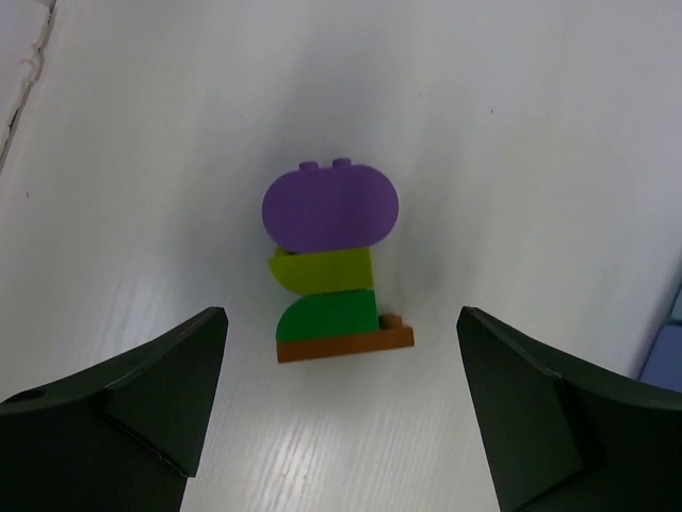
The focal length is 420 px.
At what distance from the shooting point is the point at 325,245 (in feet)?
0.63

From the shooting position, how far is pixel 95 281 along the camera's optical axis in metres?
0.21

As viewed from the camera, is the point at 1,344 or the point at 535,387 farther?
the point at 1,344

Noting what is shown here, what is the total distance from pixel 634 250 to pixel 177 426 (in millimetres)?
250

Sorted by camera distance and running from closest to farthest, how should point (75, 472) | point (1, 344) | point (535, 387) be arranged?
1. point (75, 472)
2. point (535, 387)
3. point (1, 344)

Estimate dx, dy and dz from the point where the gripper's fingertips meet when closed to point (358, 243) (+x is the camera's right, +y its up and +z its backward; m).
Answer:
(0.007, 0.030, -0.044)

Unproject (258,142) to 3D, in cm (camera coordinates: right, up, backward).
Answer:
(-4.8, 6.3, -22.1)

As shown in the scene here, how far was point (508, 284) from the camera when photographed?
0.23 m

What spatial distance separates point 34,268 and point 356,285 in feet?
0.54

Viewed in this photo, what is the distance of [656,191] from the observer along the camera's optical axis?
0.24 m

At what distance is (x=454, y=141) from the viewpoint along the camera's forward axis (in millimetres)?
230

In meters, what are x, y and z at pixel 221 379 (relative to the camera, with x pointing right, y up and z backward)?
(-0.066, -0.061, -0.217)

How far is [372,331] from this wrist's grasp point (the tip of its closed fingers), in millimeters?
47

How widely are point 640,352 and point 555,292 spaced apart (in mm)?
62

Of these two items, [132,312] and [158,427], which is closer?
[158,427]

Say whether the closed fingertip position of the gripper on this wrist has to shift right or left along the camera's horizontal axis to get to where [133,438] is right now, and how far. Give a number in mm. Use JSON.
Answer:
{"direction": "left", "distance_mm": 41}

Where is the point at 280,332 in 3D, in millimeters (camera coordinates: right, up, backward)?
(-31, -32, -190)

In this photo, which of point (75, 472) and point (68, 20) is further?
point (68, 20)

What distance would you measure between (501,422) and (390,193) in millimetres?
115

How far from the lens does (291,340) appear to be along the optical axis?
7.47 inches

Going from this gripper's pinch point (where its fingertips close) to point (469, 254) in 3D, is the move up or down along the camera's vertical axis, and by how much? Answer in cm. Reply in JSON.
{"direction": "up", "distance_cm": 2.5}

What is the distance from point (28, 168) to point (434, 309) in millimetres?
222

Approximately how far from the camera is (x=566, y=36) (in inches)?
9.33

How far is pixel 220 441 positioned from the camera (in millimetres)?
216

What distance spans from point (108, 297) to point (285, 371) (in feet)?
0.32

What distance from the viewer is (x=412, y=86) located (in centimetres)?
22.9

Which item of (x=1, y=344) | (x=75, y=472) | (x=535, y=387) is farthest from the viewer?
(x=1, y=344)
